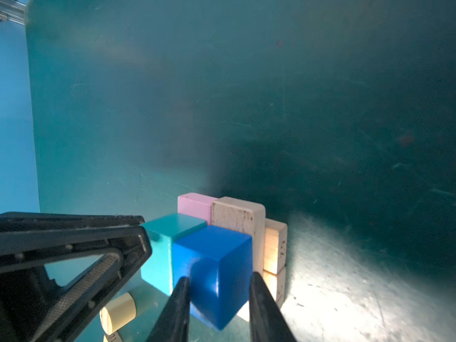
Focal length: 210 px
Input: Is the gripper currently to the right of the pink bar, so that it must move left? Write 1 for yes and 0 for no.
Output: 1
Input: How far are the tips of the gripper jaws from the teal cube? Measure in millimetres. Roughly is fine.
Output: 37mm.
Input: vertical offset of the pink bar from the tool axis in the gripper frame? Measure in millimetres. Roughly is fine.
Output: Up: 9mm.
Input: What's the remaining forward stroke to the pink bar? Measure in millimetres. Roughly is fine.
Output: 47mm.
